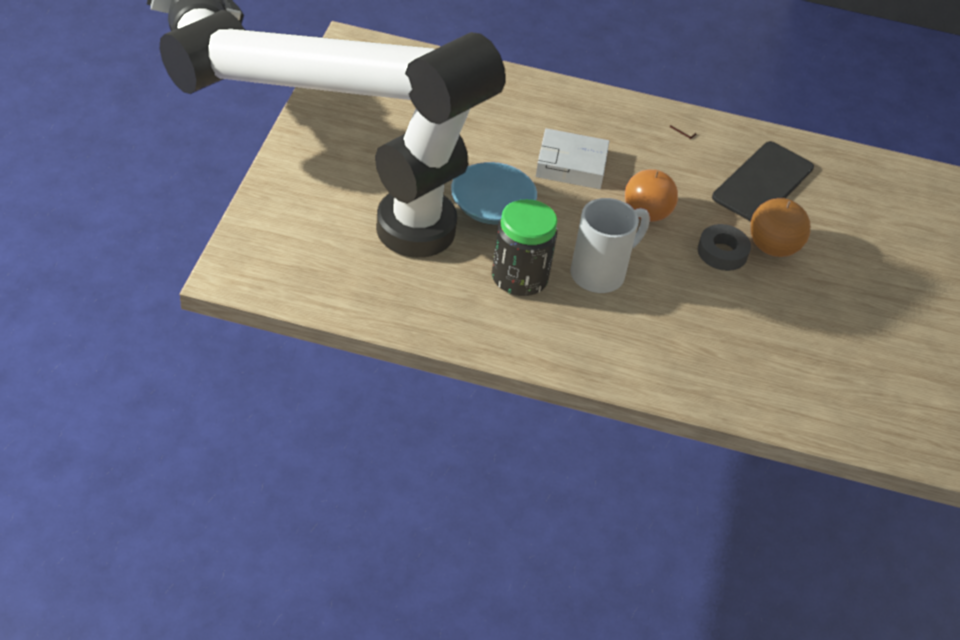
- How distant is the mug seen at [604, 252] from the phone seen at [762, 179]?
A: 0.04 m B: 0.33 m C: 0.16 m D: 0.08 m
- B
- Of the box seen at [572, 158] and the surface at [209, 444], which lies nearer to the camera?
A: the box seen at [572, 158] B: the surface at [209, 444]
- A
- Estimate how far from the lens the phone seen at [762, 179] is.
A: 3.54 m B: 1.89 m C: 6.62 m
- B
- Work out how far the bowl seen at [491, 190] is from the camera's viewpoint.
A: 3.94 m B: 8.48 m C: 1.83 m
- C
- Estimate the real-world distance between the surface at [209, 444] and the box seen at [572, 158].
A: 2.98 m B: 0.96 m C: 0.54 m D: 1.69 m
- B
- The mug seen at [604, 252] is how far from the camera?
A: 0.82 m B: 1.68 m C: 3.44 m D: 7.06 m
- B
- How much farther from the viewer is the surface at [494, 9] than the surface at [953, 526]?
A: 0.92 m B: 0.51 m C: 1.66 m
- A
